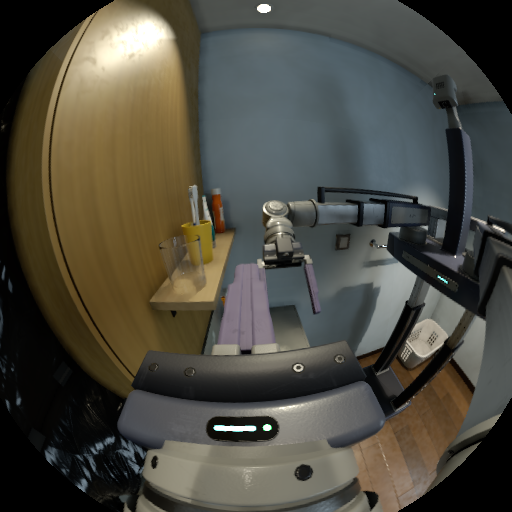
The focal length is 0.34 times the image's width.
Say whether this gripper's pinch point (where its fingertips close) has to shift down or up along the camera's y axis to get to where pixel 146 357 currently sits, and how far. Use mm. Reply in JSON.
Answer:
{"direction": "down", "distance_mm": 25}

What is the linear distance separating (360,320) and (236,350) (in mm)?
1344

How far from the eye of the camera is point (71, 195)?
11.2 centimetres

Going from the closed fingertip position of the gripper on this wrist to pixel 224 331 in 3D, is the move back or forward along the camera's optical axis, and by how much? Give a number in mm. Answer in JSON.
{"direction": "back", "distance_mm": 86}

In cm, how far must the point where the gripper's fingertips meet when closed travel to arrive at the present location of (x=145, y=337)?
23.9

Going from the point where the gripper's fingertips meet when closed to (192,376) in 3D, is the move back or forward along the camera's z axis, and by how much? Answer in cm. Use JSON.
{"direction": "back", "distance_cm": 12.1}

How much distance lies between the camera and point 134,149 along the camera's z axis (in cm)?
22.5

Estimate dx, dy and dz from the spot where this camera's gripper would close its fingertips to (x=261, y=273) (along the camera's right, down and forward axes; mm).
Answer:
(18, 18, 166)

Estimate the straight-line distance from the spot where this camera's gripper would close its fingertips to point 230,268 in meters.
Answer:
0.719

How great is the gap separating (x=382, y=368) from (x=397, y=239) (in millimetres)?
988

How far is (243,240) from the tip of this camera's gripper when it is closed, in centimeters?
66.4

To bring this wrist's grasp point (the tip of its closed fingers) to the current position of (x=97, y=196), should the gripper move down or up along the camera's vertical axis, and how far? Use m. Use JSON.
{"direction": "up", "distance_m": 0.094}

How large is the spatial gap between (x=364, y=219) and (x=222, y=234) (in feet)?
1.693

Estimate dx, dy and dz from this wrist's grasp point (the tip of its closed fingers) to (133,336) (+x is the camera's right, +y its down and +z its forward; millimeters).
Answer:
(-187, 113, 45)

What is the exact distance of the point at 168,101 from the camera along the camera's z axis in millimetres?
308

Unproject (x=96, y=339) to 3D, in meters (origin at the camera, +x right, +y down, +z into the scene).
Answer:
(-0.198, 0.104, 0.137)

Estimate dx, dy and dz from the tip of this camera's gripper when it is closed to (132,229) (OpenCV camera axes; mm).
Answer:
(-201, -60, 78)

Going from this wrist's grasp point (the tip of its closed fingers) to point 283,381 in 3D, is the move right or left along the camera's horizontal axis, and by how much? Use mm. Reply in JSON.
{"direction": "right", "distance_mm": 17}

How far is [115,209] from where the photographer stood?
199mm

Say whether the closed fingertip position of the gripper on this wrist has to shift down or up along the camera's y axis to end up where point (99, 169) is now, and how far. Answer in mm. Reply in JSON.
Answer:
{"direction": "up", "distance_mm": 133}
